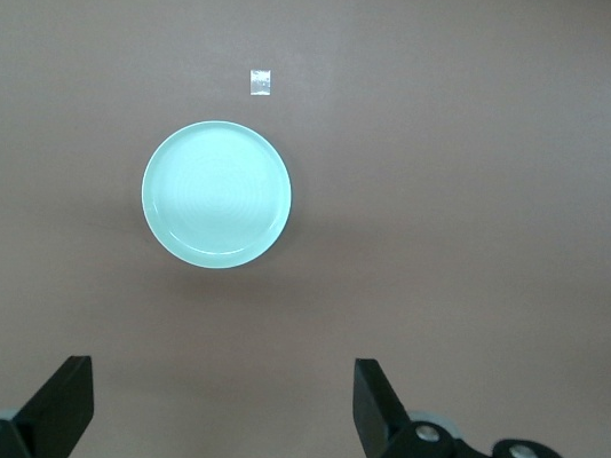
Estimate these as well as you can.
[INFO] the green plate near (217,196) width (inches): 7.3
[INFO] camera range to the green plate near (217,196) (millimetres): 563
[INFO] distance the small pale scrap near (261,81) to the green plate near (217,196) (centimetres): 15.2
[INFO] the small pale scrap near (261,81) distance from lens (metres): 0.543
